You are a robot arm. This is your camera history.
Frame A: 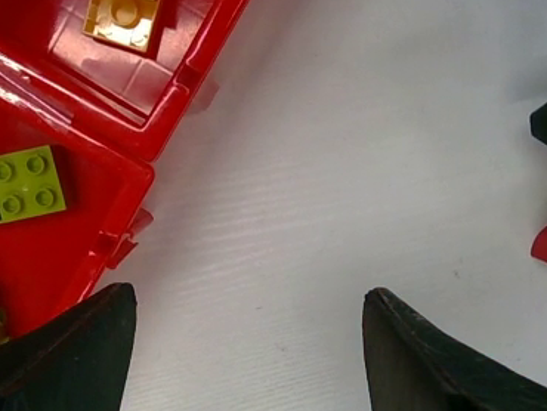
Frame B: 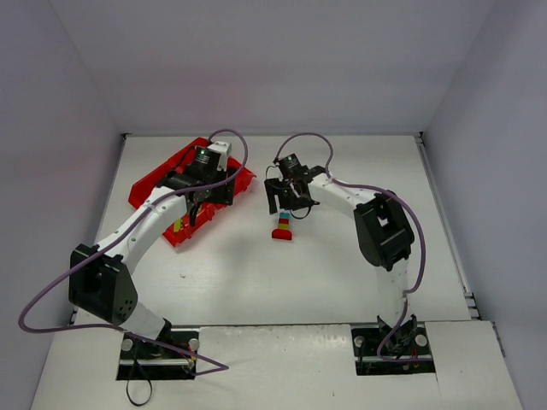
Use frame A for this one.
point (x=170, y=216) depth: 30 cm
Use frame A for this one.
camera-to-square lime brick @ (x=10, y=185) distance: 27 cm
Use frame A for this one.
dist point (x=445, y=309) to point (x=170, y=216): 15 cm
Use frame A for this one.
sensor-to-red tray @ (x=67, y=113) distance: 21 cm
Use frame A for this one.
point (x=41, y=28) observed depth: 28 cm
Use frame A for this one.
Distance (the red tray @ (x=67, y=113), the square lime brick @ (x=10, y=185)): 8 cm
